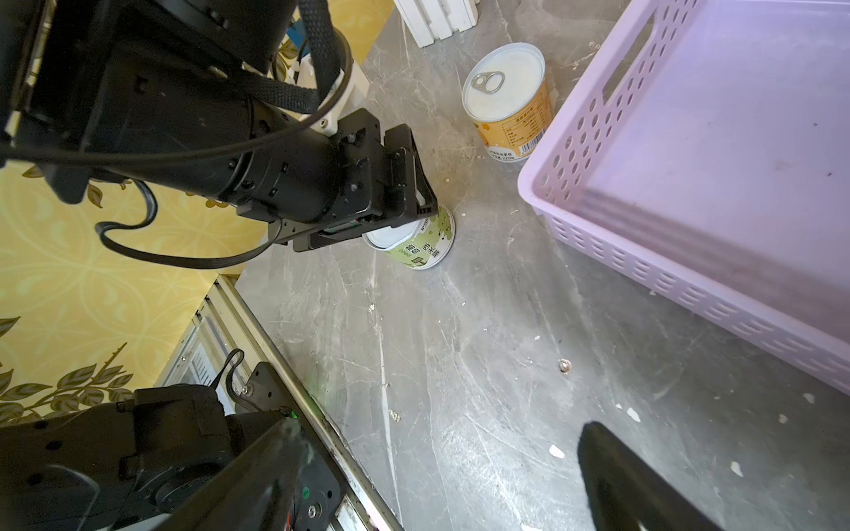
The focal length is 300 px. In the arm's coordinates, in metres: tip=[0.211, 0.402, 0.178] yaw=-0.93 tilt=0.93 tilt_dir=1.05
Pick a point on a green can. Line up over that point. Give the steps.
Green can: at (417, 244)
Going straight down, the gripper lands at: (536, 409)
Offset right in the picture ≈ -0.084 m
Offset up in the picture ≈ 0.131 m
Picture right, in the arm's axes = (cos(yaw), sin(yaw)) = (cos(-0.93), sin(-0.93)) = (0.598, -0.802)
Picture up, in the arm's axes = (-sin(yaw), cos(yaw)) = (0.802, 0.598)
Move = offset right × picture right + offset up × picture up = -0.084 × (0.598, -0.802) + 0.131 × (0.802, 0.598) = (0.055, 0.146) m
Target = tip + move = (0.211, 0.402) + (0.055, 0.146) = (0.266, 0.548) m
Length of the move = √(0.055² + 0.146²) = 0.156 m
Already lined up (within 0.02 m)? 0.156 ≥ 0.02, so no
